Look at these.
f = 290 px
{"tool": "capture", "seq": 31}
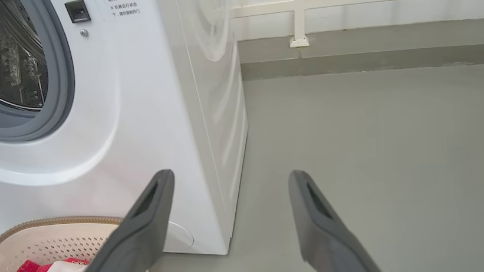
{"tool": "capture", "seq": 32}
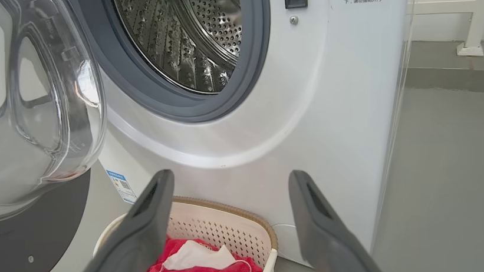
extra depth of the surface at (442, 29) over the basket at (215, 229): 489 mm
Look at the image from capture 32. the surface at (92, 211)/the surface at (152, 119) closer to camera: the surface at (152, 119)
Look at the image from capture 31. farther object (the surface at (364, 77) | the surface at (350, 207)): the surface at (364, 77)
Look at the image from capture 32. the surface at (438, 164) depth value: 735 mm
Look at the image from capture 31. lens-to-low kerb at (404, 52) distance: 1104 mm
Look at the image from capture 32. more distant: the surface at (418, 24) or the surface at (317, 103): the surface at (418, 24)
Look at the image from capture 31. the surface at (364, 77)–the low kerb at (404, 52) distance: 176 mm
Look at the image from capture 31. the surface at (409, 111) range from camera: 903 mm
